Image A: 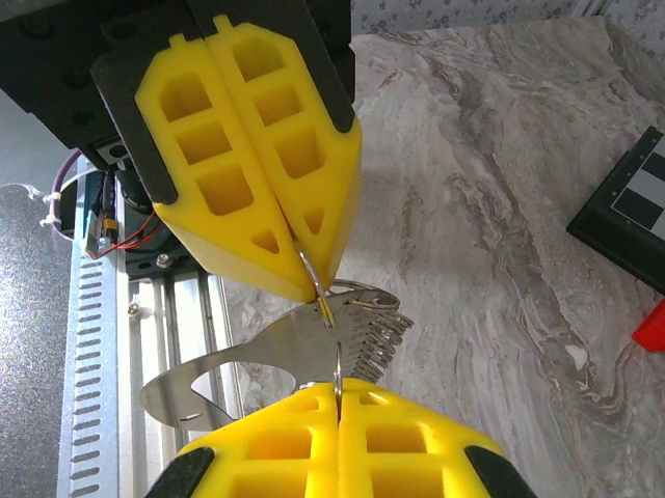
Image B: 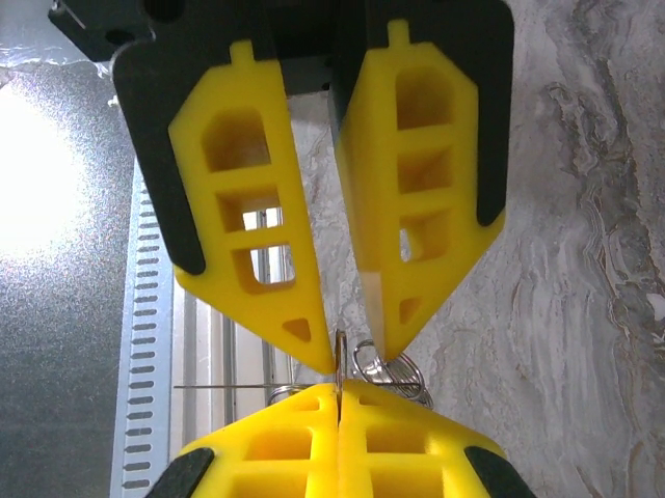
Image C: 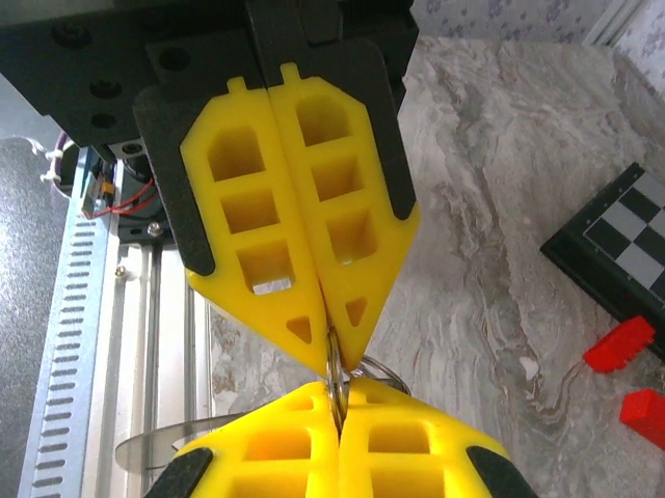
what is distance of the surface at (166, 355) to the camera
It's about 33.9 cm away.
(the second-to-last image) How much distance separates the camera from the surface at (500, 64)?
Roughly 7.1 cm from the viewpoint.
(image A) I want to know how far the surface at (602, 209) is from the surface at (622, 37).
Roughly 46.1 cm in a straight line.
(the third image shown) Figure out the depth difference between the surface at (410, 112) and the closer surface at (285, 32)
About 46.2 cm.
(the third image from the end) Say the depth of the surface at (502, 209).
Close to 44.4 cm.
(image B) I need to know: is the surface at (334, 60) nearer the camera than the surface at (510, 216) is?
Yes.
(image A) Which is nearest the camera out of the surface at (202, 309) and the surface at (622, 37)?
Looks like the surface at (202, 309).
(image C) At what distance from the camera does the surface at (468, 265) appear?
I'd say 43.3 cm.
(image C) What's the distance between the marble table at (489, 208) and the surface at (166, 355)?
Best guess: 37.9 cm.
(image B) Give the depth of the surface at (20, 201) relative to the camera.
35.7 cm.
